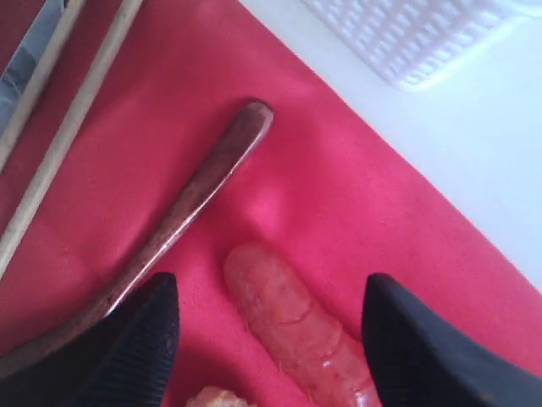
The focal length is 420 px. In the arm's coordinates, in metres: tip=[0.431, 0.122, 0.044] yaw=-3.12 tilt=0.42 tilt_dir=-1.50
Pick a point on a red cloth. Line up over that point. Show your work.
Red cloth: pixel (324, 191)
Going straight down, the gripper lands at: (273, 283)
Offset right in the picture ≈ 0.021 m
Offset up in the picture ≈ 0.036 m
Picture right, in the arm's axes = (cos(yaw), sin(yaw)) = (cos(-3.12), sin(-3.12)) = (-1.000, -0.022)
Picture up, in the arm's axes = (-sin(yaw), cos(yaw)) = (0.022, -1.000)
Move = offset right × picture right + offset up × picture up = 0.021 × (-1.000, -0.022) + 0.036 × (0.022, -1.000) = (-0.020, -0.036) m
Goal = tip + move = (0.431, 0.122) + (-0.020, -0.036) = (0.411, 0.086) m
Length of the move = √((-0.020)² + (-0.036)²) = 0.041 m
Already lined up (within 0.02 m)? 0.041 ≥ 0.02, so no
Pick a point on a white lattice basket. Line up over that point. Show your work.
White lattice basket: pixel (412, 41)
Going straight down, the gripper lands at: (273, 283)
Offset right in the picture ≈ 0.048 m
Offset up in the picture ≈ 0.088 m
Picture right, in the arm's axes = (cos(yaw), sin(yaw)) = (cos(-3.12), sin(-3.12)) = (-1.000, -0.022)
Picture up, in the arm's axes = (-sin(yaw), cos(yaw)) = (0.022, -1.000)
Move = offset right × picture right + offset up × picture up = 0.048 × (-1.000, -0.022) + 0.088 × (0.022, -1.000) = (-0.046, -0.089) m
Goal = tip + move = (0.431, 0.122) + (-0.046, -0.089) = (0.385, 0.033) m
Length of the move = √((-0.046)² + (-0.089)²) = 0.100 m
Already lined up (within 0.02 m)? 0.100 ≥ 0.02, so no
